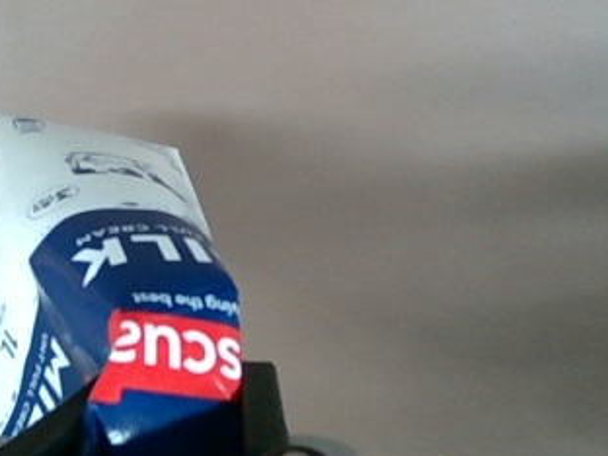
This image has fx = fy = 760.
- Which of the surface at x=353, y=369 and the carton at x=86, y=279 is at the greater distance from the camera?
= surface at x=353, y=369
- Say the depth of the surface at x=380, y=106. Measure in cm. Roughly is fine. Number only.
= 41
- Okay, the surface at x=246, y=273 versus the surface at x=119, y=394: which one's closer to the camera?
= surface at x=119, y=394
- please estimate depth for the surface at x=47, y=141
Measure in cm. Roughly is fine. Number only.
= 25
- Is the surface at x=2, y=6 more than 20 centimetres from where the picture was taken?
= Yes.
